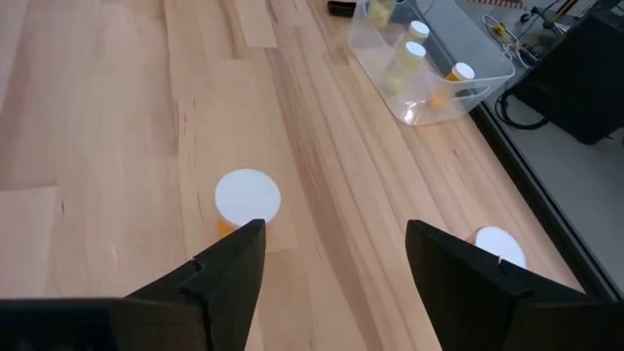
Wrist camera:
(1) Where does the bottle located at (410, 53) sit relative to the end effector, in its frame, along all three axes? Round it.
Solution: right: 0.11 metres, then up: 0.06 metres, then forward: 0.31 metres
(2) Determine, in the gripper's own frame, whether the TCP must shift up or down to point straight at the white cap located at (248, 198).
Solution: down
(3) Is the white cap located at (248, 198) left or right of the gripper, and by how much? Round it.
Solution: left: 0.05 metres
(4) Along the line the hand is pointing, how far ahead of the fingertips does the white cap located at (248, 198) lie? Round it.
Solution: 0.10 metres
